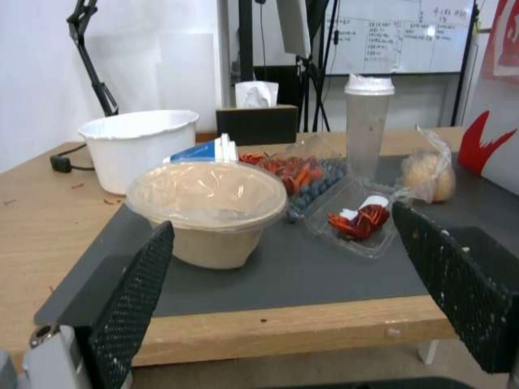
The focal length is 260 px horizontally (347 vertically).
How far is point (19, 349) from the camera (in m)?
0.241
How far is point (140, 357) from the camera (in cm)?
24.3
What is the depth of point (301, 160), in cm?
50.9
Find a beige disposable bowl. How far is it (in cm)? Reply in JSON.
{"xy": [219, 206], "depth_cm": 37.3}
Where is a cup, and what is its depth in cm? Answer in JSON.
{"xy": [368, 93], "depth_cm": 46.9}
